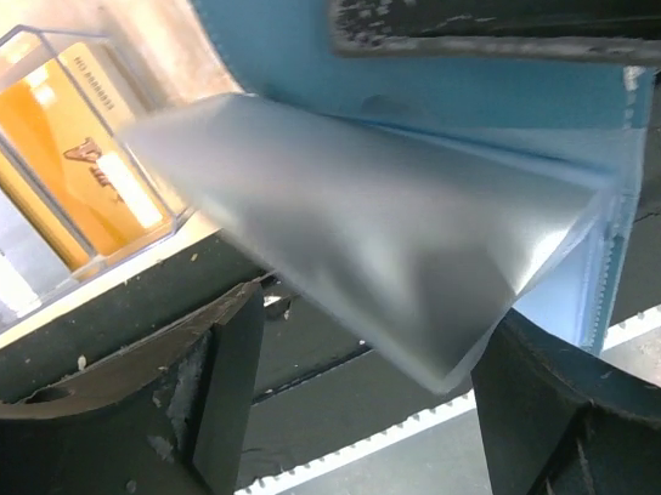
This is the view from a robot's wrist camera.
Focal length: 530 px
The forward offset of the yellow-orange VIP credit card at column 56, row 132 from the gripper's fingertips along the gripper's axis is 10.6 cm.
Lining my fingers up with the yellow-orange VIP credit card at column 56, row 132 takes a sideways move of 13.8 cm to the left.
